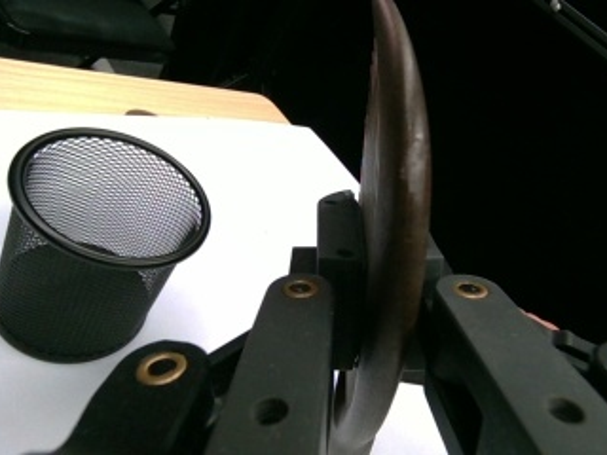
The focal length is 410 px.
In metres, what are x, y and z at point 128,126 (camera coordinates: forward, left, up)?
(0.398, 0.163, 0.095)

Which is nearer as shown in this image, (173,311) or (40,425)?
(40,425)

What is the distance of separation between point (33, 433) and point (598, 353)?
24.5 cm

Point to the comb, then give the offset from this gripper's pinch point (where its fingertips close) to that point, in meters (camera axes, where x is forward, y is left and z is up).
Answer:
(395,190), offset (-0.044, 0.004, 0.008)

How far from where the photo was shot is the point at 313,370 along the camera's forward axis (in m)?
0.057

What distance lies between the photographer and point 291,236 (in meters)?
0.422

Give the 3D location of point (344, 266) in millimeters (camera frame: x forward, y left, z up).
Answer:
(85, -9, -8)

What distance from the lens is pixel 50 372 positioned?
230mm

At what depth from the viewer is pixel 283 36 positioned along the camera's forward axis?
1.357 meters

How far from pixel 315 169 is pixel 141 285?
365 millimetres

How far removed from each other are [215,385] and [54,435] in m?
0.197

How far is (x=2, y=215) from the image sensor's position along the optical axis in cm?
27.6

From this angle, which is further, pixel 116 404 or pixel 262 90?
pixel 262 90

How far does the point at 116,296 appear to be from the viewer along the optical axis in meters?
0.207

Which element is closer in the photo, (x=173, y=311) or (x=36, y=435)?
(x=36, y=435)

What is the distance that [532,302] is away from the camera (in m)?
1.049

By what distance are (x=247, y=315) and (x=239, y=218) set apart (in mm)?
105

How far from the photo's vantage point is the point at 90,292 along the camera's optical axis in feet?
0.650
